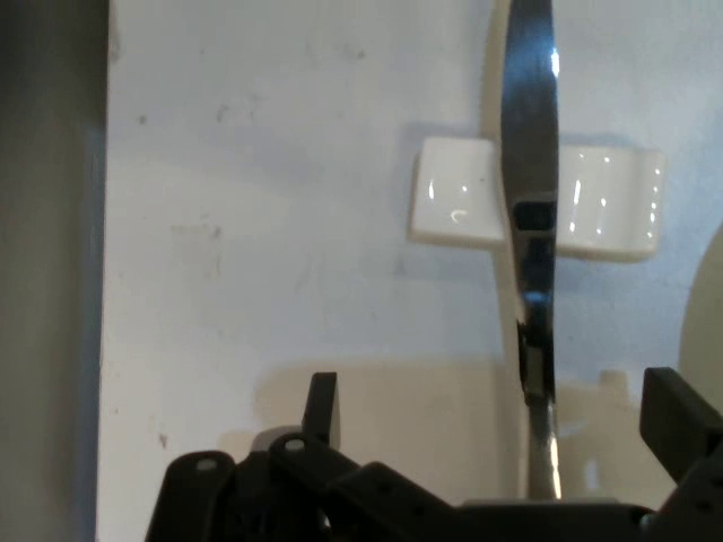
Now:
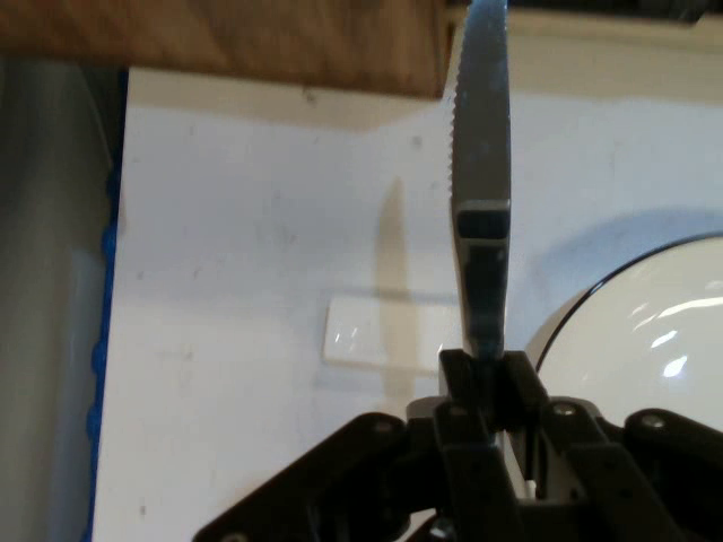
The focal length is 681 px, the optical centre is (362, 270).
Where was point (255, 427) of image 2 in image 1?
[313, 331]
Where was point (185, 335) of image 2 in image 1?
[210, 204]
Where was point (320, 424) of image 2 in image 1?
[405, 326]
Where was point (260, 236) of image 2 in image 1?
[311, 55]
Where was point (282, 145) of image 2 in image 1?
out of view
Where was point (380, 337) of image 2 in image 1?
[500, 197]
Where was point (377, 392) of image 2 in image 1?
[488, 282]
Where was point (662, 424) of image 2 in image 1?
on the gripper
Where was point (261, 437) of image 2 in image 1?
[322, 345]
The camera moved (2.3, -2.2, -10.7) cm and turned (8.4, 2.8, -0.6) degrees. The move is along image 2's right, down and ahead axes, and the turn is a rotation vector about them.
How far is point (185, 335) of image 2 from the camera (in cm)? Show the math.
In image 1: (210, 204)
Lens distortion: small
With the camera's turn undone = (210, 204) rotated by (-8.4, -2.8, 0.6) degrees = (175, 302)
Disparity in y = 302 - 335 = -33 px
Pixels from centre = 302 - 270 = 32 px
Depth = (focal length * move down - pixels from centre * move ahead) / disparity = (681 * (-2.2) - 32 * (-10.7)) / (-33) = (-1498.2 - (-342.4)) / (-33) = -1155.8 / (-33) = 35.0 cm
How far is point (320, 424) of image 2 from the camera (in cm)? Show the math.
In image 1: (405, 326)
Lens distortion: small
With the camera's turn undone = (405, 326) rotated by (-8.4, -2.8, 0.6) degrees = (371, 429)
Disparity in x = 371 - 320 = 51 px
Pixels from centre = 371 - 362 = 9 px
Depth = (focal length * move right - pixels from centre * move ahead) / disparity = (681 * 2.3 - 9 * (-10.7)) / 51 = (1566.3 - (-96.3)) / 51 = 1662.6 / 51 = 32.6 cm
